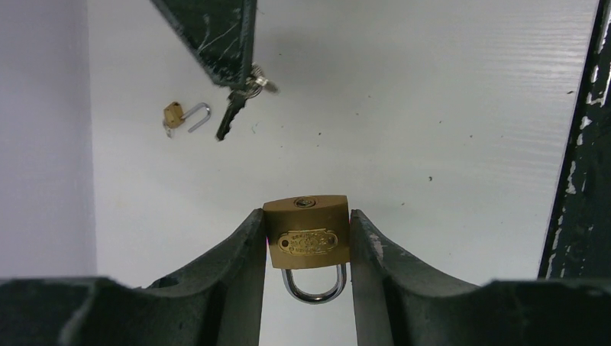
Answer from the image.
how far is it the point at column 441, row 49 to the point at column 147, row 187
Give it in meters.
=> About 0.471 meters.
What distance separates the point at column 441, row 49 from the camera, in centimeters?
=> Close to 27.9 centimeters.
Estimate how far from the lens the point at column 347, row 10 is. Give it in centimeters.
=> 32.0 centimeters, roughly.
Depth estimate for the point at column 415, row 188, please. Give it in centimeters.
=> Around 30.5 centimeters.
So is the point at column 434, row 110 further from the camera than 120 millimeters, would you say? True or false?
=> true
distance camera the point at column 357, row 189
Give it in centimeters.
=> 33.7 centimeters.
